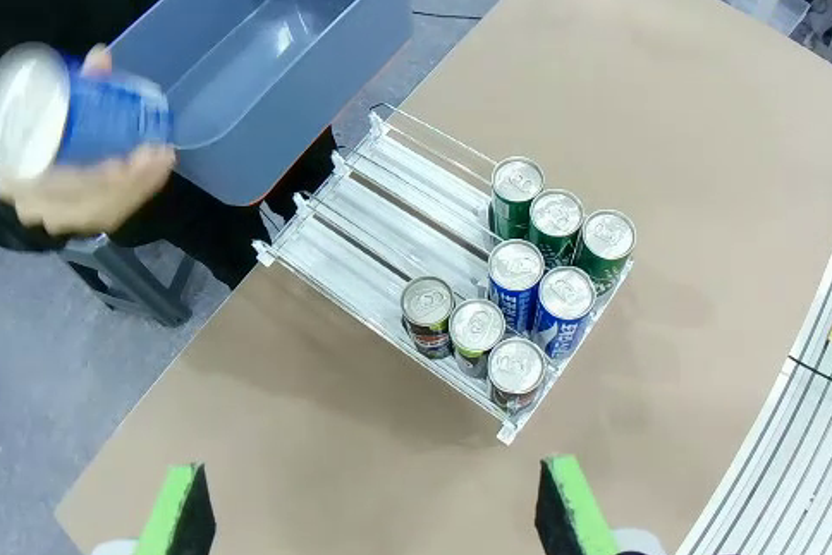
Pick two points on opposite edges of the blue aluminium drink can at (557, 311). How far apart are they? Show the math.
Real size ≈ 4.5 cm
Edges: (538, 305), (586, 320)
Apparent size = √((586 − 538)² + (320 − 305)²) = 50 px
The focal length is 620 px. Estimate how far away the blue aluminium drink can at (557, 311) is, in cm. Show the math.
Distance = focal length × real size / apparent size = 620 × 4.5 / 50 = 55.8 cm
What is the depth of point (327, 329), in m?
0.72
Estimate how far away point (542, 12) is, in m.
0.85
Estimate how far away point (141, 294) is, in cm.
158.3
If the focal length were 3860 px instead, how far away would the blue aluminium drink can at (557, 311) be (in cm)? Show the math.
Distance = focal length × real size / apparent size = 3860 × 4.5 / 50 = 347.4 cm
